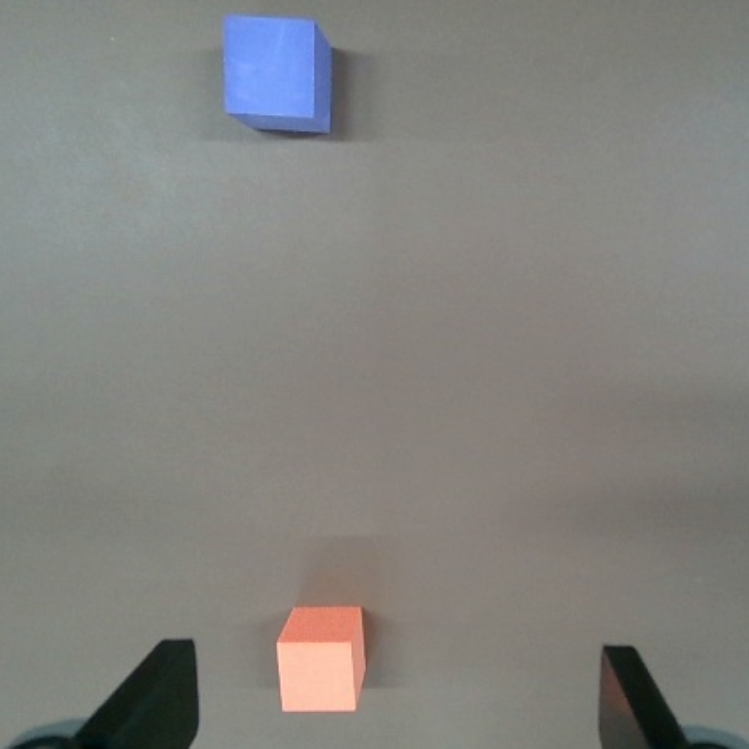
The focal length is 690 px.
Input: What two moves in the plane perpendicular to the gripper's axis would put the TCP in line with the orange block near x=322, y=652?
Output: 8.7 centimetres left; 17.6 centimetres down
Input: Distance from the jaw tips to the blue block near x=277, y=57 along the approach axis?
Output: 31.6 centimetres
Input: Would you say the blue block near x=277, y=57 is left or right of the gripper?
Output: left
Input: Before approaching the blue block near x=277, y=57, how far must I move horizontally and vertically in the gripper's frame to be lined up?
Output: 9.9 centimetres left; 25.5 centimetres up
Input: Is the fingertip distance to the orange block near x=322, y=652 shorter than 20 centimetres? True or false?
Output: false
